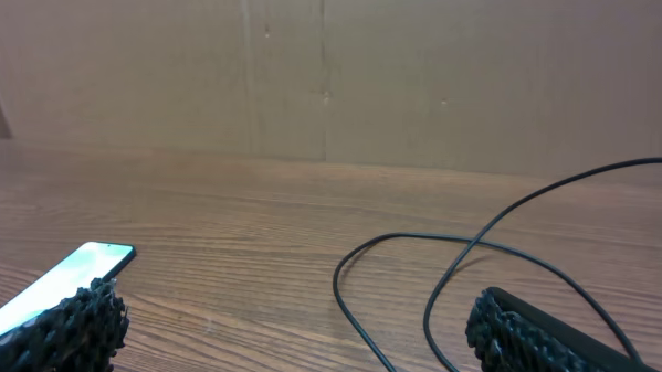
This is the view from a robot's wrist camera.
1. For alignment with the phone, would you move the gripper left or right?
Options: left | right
left
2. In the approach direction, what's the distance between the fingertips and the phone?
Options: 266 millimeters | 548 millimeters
266 millimeters
